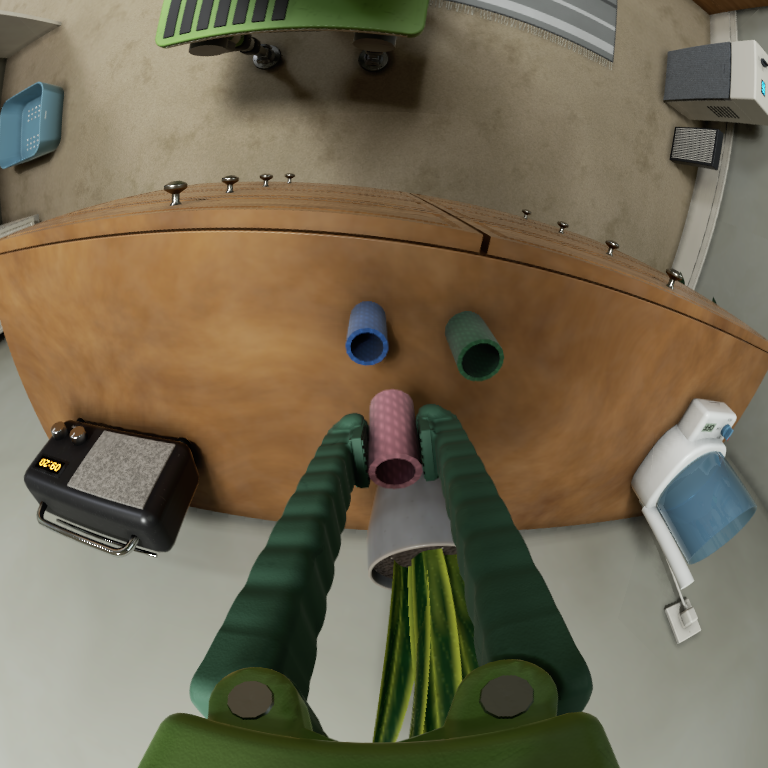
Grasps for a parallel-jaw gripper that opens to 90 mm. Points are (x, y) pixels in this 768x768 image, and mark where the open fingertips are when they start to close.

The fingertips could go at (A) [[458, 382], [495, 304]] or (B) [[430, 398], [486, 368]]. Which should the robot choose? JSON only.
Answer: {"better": "A", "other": "slips"}

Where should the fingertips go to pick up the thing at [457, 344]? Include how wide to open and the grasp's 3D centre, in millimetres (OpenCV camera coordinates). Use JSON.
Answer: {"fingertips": [[442, 359], [501, 328]], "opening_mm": 65, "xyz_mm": [84, -38, 322]}

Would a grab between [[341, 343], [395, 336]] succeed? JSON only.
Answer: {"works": true}

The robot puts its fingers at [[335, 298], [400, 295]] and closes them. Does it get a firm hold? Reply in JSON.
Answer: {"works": false, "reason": "slips"}

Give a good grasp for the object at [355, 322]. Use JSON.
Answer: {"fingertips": [[335, 329], [397, 331]]}

